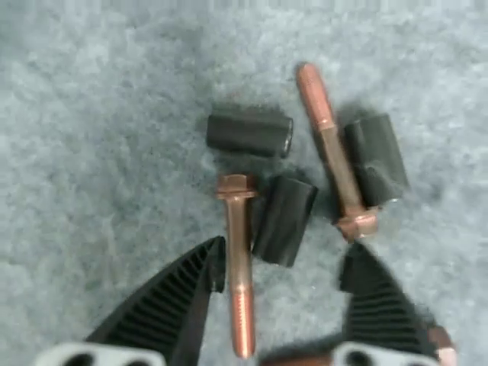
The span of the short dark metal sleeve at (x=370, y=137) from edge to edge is 2cm.
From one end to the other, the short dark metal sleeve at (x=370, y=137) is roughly 3cm.
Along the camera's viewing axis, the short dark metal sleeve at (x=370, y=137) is 13cm out.
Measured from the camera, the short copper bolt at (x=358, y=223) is 13cm away.
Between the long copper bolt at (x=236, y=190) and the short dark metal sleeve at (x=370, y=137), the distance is 6cm.
